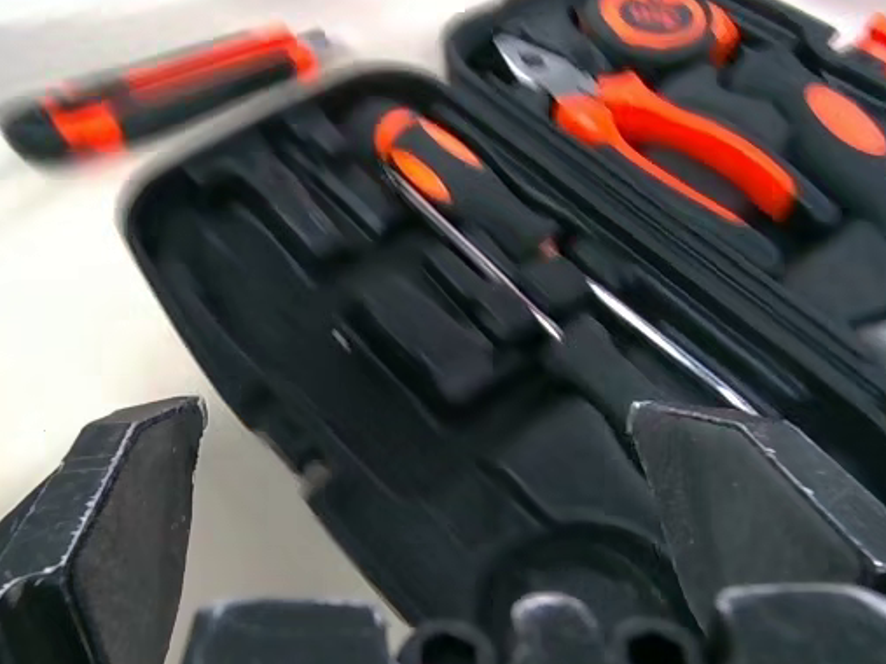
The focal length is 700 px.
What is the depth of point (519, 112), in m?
0.260
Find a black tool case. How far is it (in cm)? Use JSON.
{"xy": [479, 483], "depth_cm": 19.8}
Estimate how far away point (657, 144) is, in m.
0.263
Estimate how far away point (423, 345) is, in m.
0.214
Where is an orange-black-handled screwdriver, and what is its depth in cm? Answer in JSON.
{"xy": [110, 110], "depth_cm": 28.5}
